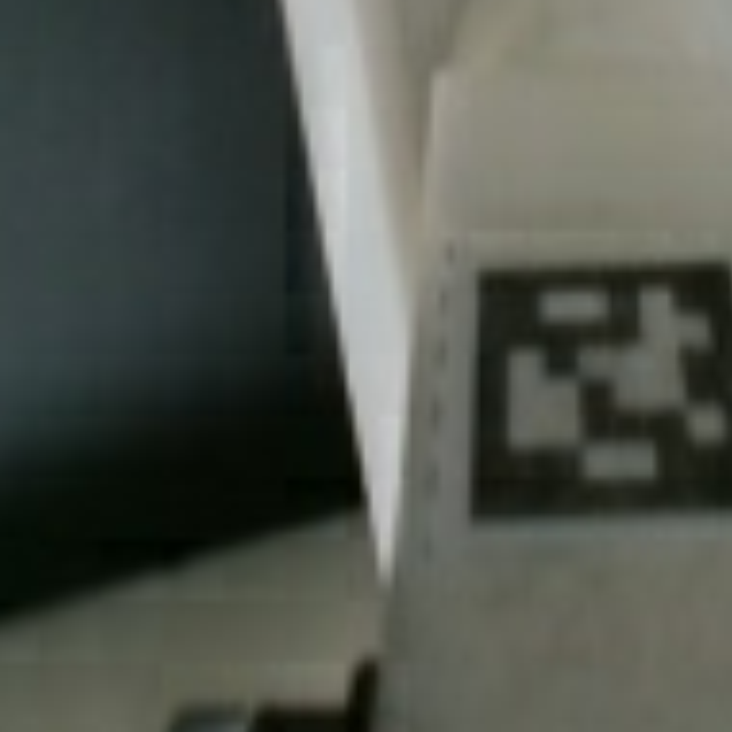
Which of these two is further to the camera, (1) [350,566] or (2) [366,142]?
(1) [350,566]

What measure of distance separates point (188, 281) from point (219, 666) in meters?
0.027

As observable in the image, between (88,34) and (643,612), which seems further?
(88,34)

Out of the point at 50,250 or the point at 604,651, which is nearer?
the point at 604,651

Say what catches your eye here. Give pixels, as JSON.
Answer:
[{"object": "held leg", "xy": [627, 350]}]

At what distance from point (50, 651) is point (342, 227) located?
6.5cm

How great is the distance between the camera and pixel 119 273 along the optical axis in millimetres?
158

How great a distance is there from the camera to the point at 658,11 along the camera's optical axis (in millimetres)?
130

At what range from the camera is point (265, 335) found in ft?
0.518

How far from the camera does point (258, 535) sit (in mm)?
166

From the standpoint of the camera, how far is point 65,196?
0.156 m

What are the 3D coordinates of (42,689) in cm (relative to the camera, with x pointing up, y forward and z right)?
(-2.2, 16.3, -4.0)

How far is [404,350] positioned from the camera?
12.4 centimetres

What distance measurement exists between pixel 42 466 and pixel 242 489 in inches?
1.00

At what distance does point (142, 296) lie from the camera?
0.158 metres

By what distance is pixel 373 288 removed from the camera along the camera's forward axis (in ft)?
0.402

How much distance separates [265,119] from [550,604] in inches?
3.38

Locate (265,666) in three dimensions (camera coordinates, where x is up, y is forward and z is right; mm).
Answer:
(-20, 153, -12)
